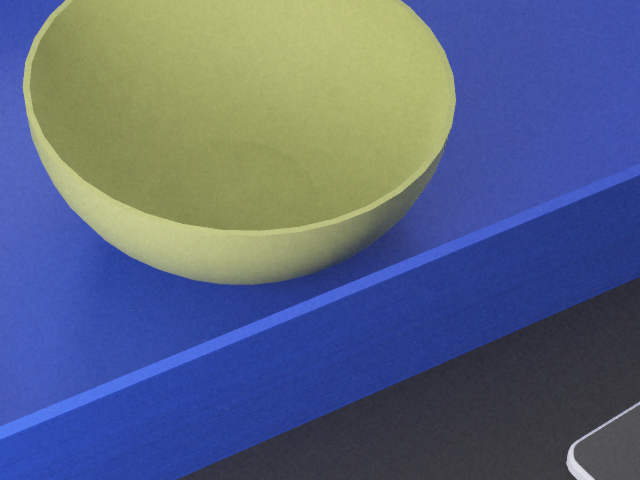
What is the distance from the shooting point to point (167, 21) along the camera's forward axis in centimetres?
106.7

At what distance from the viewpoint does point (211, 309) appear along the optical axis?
0.996 m

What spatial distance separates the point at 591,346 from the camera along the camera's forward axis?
99.9cm

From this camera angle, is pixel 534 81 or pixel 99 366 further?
pixel 534 81

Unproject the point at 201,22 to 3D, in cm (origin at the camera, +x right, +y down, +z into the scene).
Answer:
(-5.9, -10.8, 107.3)

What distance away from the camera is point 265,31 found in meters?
1.076

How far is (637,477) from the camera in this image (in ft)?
3.071

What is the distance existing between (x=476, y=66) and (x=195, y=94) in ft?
0.504

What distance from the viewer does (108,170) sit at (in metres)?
1.037

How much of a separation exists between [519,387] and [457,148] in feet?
0.507

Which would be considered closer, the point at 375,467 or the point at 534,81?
the point at 375,467

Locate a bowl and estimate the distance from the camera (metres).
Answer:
(239,127), 1.074 metres

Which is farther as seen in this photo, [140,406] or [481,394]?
[481,394]

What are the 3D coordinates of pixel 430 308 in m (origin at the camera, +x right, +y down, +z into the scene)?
(0.049, 0.030, 0.950)

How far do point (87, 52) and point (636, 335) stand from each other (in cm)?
29.5

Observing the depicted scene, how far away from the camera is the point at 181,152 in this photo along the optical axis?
106.2 cm

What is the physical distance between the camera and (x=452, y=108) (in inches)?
38.79

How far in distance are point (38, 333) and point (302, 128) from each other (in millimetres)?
180
